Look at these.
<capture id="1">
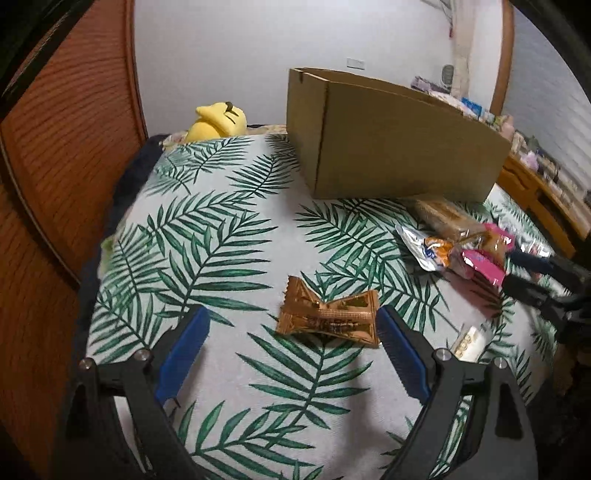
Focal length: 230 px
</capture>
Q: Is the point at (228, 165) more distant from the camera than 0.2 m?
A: Yep
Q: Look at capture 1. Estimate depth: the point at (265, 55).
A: 1.328 m
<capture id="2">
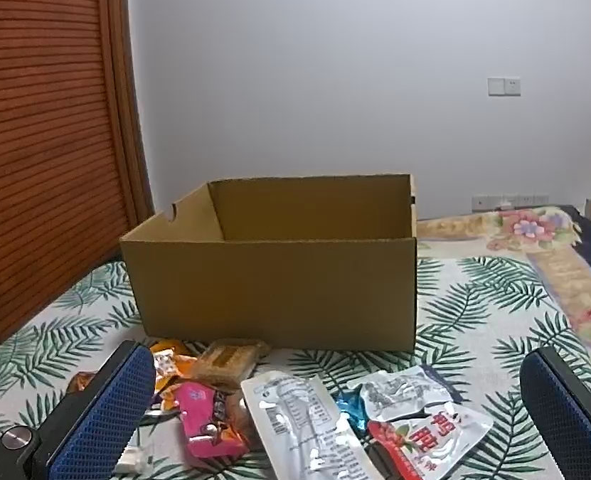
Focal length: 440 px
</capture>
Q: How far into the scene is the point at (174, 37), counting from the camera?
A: 2.159 m
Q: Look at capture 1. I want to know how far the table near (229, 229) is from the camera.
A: 0.197 m
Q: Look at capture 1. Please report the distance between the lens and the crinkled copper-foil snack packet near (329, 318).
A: 0.130 m
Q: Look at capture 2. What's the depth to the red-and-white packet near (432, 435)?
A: 0.293 m
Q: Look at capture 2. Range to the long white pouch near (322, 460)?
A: 0.273 m
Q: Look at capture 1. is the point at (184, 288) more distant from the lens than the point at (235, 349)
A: Yep
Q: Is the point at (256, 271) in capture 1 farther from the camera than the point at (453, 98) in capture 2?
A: Nope
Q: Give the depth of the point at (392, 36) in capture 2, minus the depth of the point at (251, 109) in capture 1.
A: 0.253 m
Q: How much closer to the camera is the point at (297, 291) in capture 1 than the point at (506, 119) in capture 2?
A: 1.822 m
